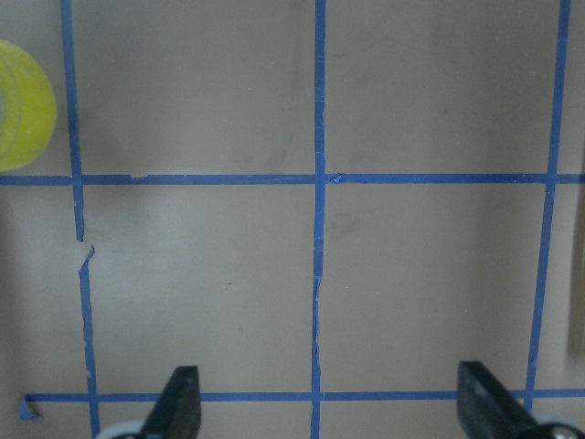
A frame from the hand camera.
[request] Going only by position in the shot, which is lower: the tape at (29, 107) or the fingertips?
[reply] The fingertips are lower in the shot.
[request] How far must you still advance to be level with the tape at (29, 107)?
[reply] 20.1 cm.
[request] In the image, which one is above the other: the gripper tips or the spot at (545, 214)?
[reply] The spot at (545, 214) appears above the gripper tips in the image.
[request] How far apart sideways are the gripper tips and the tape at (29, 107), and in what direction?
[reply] Approximately 22.9 cm left.
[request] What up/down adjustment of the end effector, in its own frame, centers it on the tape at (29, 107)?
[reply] Looks like 12.8 cm up.
